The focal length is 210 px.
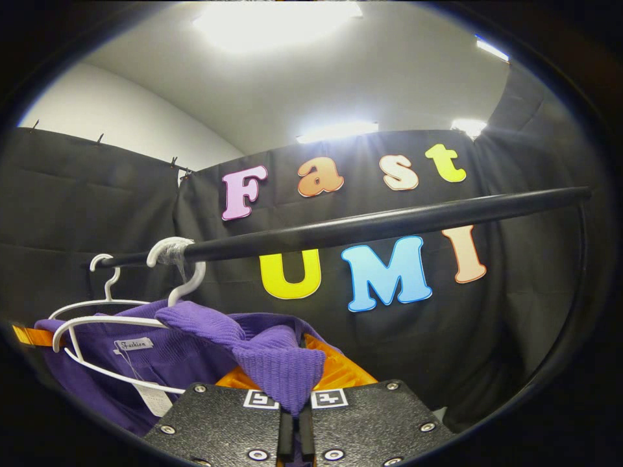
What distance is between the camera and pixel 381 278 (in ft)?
2.612

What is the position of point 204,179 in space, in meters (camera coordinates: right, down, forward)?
(-0.692, -0.410, 1.199)

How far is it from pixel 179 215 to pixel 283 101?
209.0 cm

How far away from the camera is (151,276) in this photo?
820 millimetres

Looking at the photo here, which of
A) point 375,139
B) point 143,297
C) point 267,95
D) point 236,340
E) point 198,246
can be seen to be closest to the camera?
point 236,340

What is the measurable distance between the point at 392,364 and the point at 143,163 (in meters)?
1.852

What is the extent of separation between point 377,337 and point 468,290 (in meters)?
0.457

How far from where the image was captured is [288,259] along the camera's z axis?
935 millimetres

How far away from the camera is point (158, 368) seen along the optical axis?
10.7 centimetres

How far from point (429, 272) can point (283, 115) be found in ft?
8.887

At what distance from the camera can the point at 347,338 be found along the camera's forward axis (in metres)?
0.734

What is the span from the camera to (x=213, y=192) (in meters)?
1.141

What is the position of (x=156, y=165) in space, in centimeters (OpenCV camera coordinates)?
(-104.8, -54.7, 106.6)

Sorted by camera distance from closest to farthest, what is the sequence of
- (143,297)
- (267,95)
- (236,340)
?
(236,340) → (143,297) → (267,95)

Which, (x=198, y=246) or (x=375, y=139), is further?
(x=375, y=139)

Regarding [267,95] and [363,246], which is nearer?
[363,246]

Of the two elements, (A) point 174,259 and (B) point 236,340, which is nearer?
(B) point 236,340

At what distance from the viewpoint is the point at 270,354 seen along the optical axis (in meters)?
0.081

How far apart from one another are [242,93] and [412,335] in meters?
2.864

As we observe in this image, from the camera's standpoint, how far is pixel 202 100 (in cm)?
175.6

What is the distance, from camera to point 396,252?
81.9cm

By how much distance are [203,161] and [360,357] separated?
2424 millimetres

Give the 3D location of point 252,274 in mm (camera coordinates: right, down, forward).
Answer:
(-274, 216, 932)
